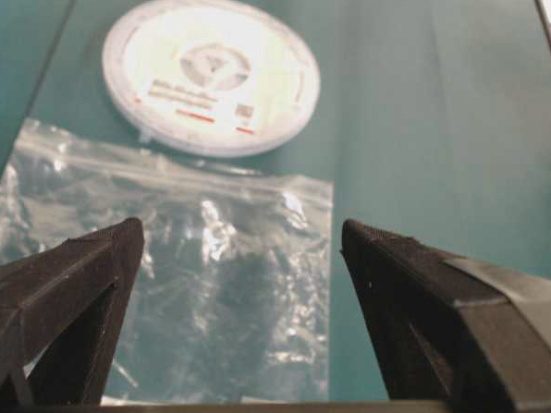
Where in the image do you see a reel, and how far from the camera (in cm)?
211,73, 47.2 centimeters
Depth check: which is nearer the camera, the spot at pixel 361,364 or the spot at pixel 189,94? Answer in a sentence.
Between the spot at pixel 361,364 and the spot at pixel 189,94, the one that comes first in depth is the spot at pixel 361,364.
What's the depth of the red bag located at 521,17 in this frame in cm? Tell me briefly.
The camera can't see the red bag from here.
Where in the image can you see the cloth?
I can't tell, because I don't see any cloth.
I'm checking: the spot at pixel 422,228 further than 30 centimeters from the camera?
yes
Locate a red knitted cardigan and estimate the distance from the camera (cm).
I can't answer that: there isn't a red knitted cardigan in the photo.
